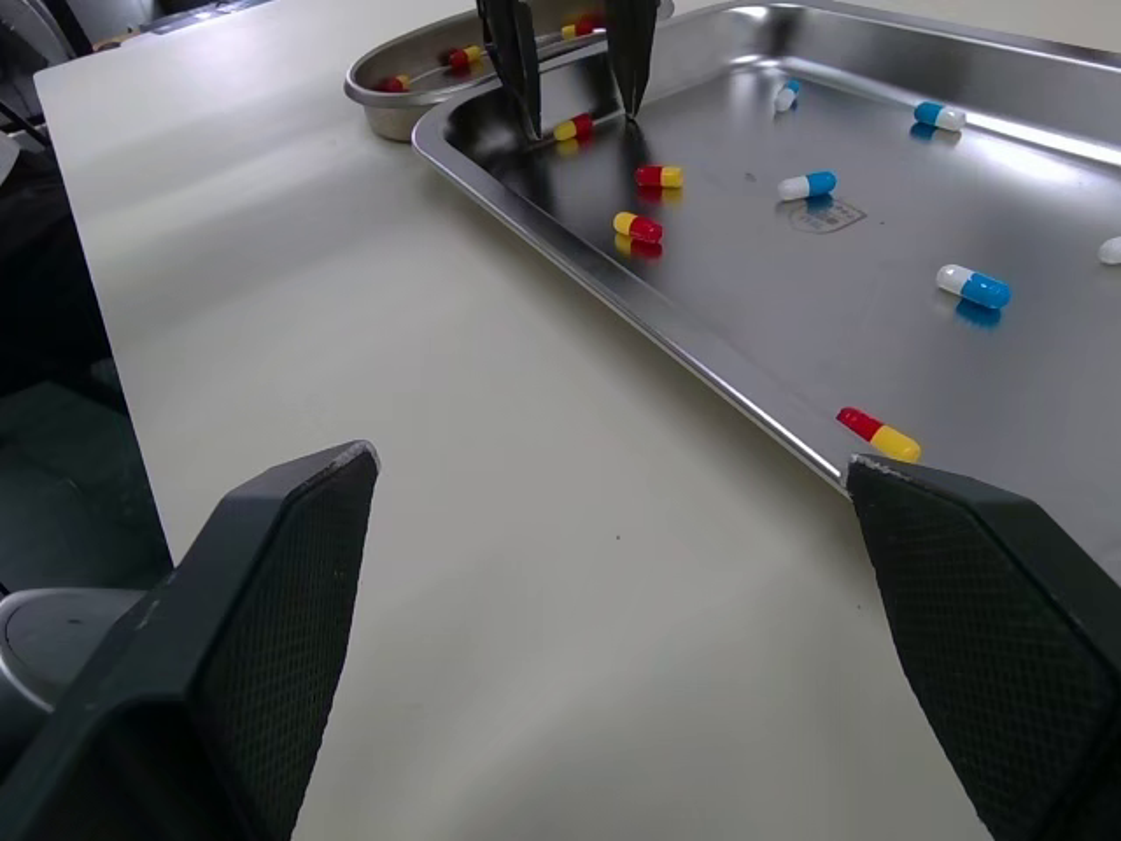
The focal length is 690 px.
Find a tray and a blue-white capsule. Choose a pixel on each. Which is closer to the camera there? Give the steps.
Tray: pixel (808, 310), depth ≈ 19.9 cm
Blue-white capsule: pixel (936, 114), depth ≈ 26.3 cm
Compare the depths: 19.9 < 26.3
Answer: tray
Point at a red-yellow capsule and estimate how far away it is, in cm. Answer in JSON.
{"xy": [652, 176], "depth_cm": 25.9}
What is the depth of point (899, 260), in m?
0.210
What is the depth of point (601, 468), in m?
0.167
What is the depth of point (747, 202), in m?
0.247
